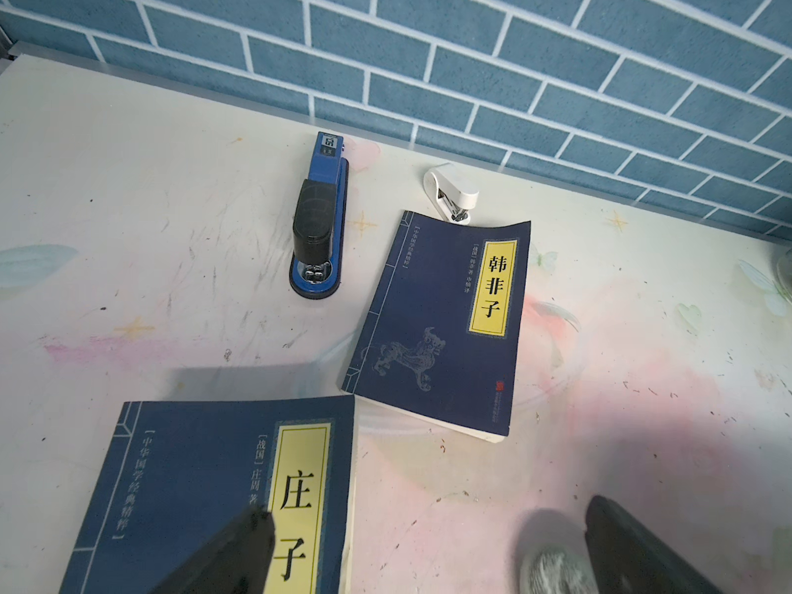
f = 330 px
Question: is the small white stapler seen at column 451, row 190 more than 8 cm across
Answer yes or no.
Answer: No

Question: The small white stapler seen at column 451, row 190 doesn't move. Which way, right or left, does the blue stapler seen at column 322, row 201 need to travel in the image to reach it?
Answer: Right

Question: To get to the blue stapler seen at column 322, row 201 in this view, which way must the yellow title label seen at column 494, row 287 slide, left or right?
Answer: Left

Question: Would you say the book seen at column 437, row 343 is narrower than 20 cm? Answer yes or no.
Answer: Yes

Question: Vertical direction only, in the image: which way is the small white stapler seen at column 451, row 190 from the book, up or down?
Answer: Up

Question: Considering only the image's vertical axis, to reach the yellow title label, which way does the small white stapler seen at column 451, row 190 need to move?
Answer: Down

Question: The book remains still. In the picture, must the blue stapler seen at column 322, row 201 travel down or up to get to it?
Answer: Down

